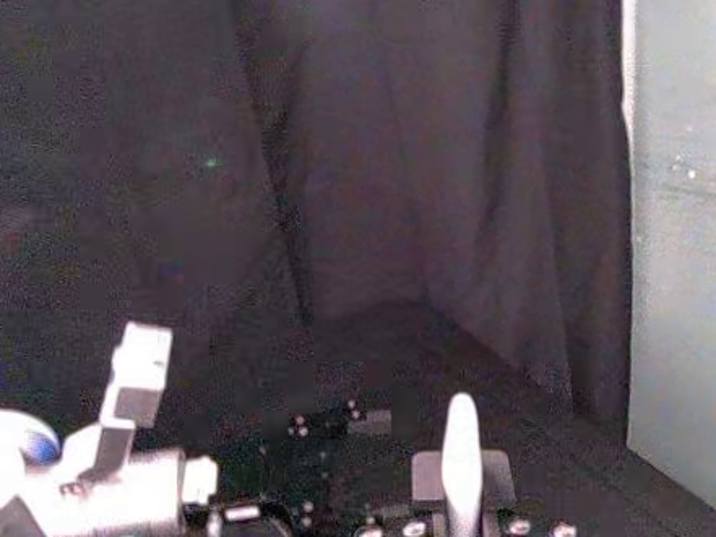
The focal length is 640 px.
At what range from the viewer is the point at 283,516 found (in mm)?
450

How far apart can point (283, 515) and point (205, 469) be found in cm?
6.3

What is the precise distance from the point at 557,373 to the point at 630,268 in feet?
0.68

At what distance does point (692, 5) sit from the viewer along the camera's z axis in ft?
2.34

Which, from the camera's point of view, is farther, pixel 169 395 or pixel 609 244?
pixel 609 244

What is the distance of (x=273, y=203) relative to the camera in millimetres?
851

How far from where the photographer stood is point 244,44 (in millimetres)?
760

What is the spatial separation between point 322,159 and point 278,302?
212 mm

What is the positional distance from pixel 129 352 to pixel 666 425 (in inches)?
34.10

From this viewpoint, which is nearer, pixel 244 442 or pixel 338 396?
pixel 244 442

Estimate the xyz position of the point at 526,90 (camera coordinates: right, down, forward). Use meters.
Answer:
(0.230, -0.243, 0.842)

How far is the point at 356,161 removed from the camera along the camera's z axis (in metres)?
0.86

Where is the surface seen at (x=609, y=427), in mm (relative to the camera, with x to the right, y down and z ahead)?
(405, 256, 1008)

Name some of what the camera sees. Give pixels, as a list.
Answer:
- spoon (461, 477)

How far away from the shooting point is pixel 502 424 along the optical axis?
66.3 centimetres

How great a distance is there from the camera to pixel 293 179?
847 millimetres

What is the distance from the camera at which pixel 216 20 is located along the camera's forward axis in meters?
0.74

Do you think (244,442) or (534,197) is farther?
(534,197)
